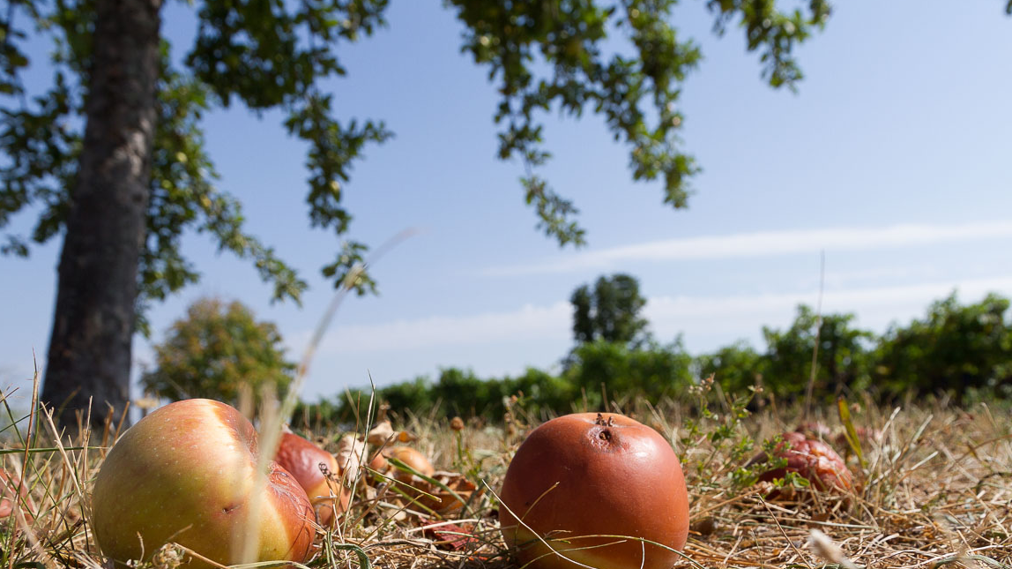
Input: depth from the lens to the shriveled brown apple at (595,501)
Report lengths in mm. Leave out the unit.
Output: 287
